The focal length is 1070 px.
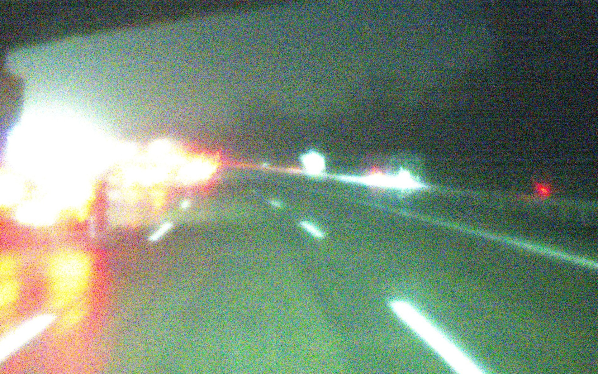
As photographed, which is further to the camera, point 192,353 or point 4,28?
point 4,28

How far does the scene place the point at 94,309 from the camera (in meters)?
11.0

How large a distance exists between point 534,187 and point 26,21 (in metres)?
27.4

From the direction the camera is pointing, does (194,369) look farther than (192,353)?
No

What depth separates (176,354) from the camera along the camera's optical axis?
8486 millimetres

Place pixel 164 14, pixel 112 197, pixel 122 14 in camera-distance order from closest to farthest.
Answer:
pixel 112 197 < pixel 164 14 < pixel 122 14

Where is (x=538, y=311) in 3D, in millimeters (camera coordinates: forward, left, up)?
(11158, -2523, -1328)

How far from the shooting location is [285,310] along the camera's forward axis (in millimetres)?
10891

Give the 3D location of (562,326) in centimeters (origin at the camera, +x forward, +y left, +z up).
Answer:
(1002, -249, -134)

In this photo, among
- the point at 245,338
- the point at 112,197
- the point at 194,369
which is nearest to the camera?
the point at 194,369

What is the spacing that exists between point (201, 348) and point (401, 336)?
206cm

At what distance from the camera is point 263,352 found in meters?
8.56

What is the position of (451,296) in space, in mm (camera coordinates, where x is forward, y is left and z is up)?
(12236, -1770, -1291)

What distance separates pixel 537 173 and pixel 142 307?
42.7 metres

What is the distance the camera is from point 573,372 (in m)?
7.88

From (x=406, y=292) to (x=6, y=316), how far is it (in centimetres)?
480

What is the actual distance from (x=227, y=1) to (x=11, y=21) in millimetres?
13918

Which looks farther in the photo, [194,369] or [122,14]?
[122,14]

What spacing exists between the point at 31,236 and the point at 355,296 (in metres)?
8.18

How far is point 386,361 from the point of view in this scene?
8.16 meters

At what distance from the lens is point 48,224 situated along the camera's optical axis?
60.8ft

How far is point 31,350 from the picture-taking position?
27.8 ft

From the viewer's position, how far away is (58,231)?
1870 cm
